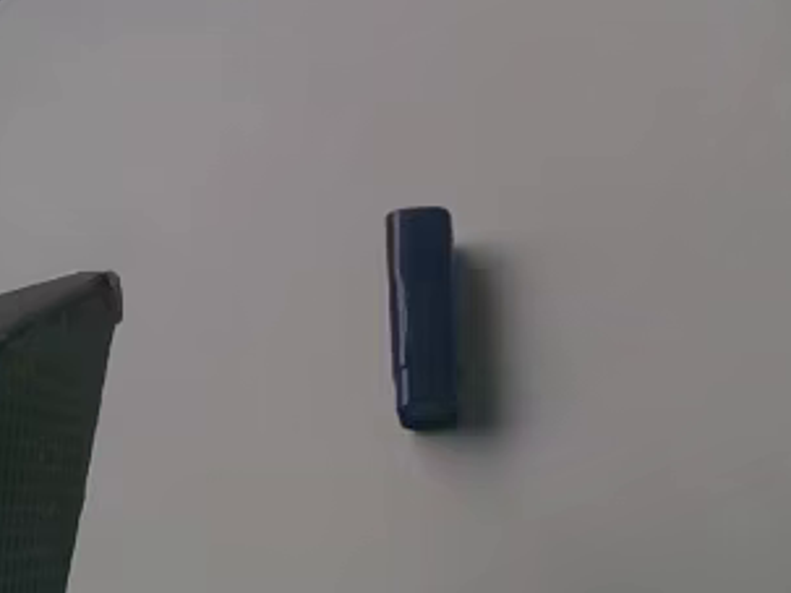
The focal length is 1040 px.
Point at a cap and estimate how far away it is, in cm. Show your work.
Pixel: (421, 317)
Edge pixels: (417, 207), (428, 429)
Size in pixels = √((428 - 417)² + (429 - 207)²) = 222 px
True size ≈ 3.4 cm
Distance = focal length × true size / size in pixels = 1040 × 3.4 / 222 = 15.9 cm
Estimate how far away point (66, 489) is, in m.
0.09
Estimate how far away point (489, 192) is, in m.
0.17
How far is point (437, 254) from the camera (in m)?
0.15
